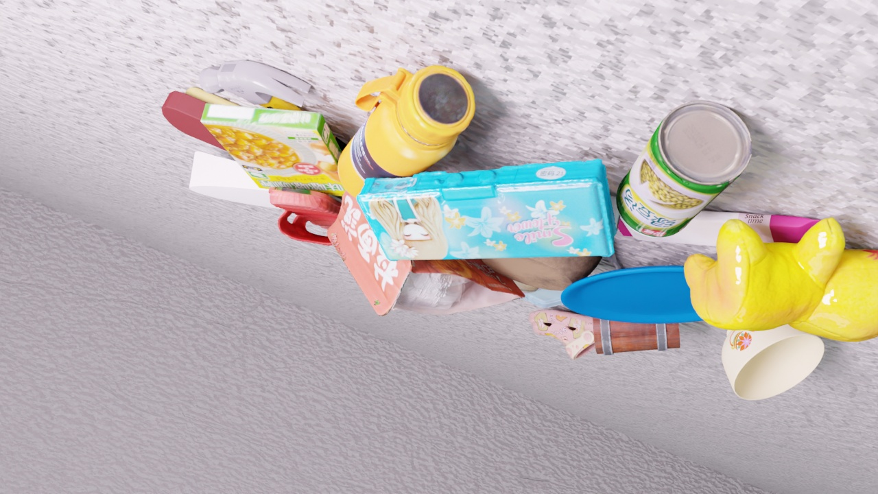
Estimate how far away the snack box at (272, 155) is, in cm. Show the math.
Opposite edges: (205, 128), (336, 140)
Real size ≈ 15.3 cm
Apparent size = sqrt((336 - 205)^2 + (140 - 128)^2) = 132 px
Focal length ≈ 630 px
Depth = focal length * real size / apparent size = 630 * 15.3 / 132 = 73.0 cm
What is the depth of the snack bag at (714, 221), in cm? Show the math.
Opposite edges: (617, 227), (810, 227)
Real size ≈ 18.9 cm
Apparent size = 810 - 617 = 193 px
Depth = focal length * real size / apparent size = 630 * 18.9 / 193 = 61.7 cm
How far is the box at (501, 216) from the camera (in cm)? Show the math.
Opposite edges: (363, 215), (611, 203)
Real size ≈ 24.0 cm
Apparent size = sqrt((611 - 363)^2 + (215 - 203)^2) = 248 px
Depth = focal length * real size / apparent size = 630 * 24.0 / 248 = 61.0 cm
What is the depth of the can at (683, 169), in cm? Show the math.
Opposite edges: (622, 231), (738, 115)
Real size ≈ 12.9 cm
Apparent size = sqrt((738 - 622)^2 + (231 - 115)^2) = 164 px
Depth = focal length * real size / apparent size = 630 * 12.9 / 164 = 49.6 cm
